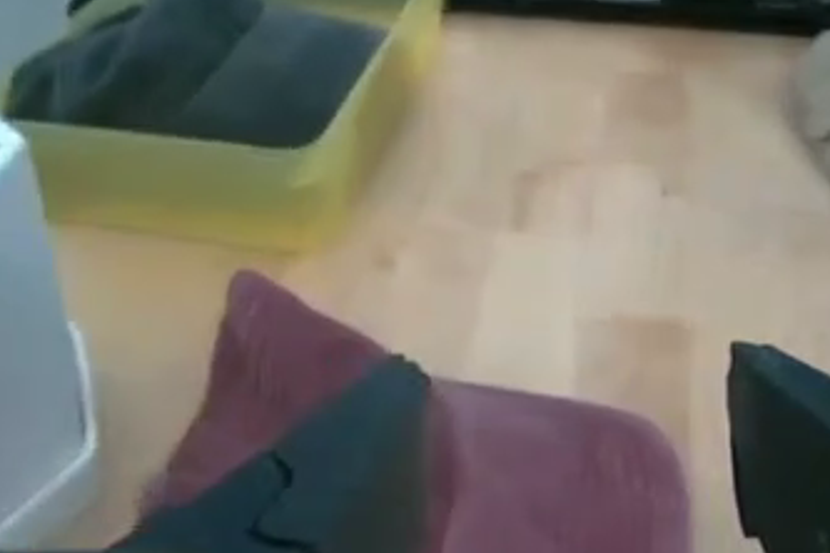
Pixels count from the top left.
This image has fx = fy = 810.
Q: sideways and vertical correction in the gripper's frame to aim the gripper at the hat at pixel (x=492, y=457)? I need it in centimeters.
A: left: 1.2 centimeters; down: 10.6 centimeters
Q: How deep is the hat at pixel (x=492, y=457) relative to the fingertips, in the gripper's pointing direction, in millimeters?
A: 127 millimeters
